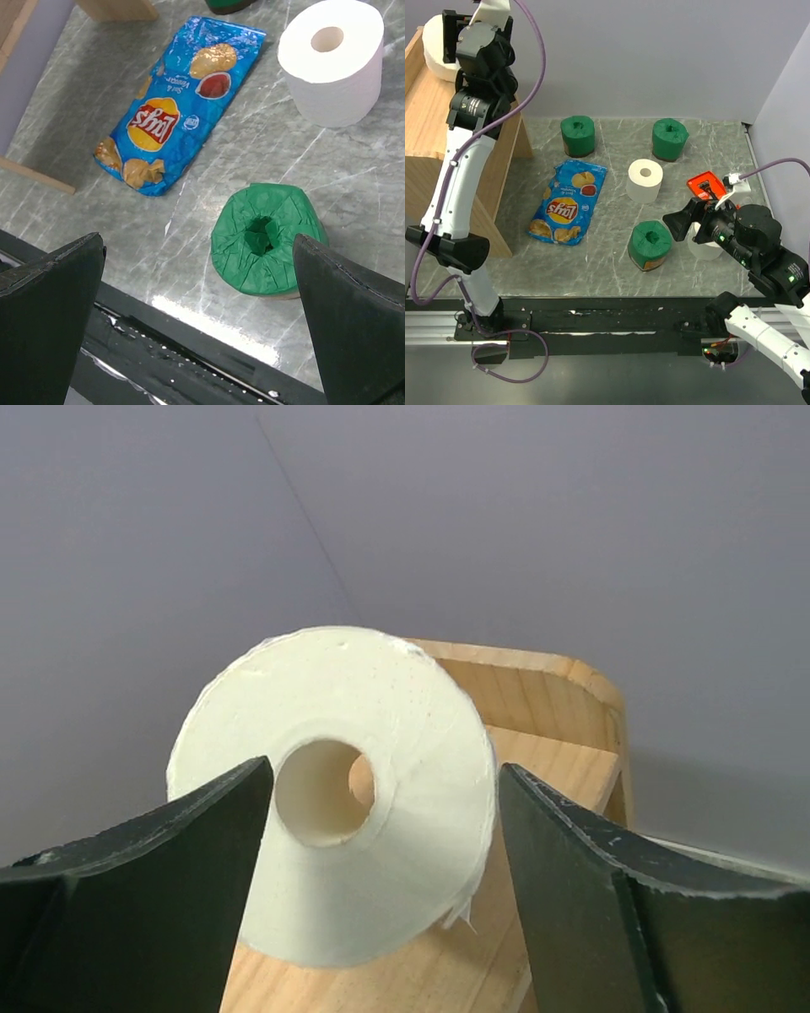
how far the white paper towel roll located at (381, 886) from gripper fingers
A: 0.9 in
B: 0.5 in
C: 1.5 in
C
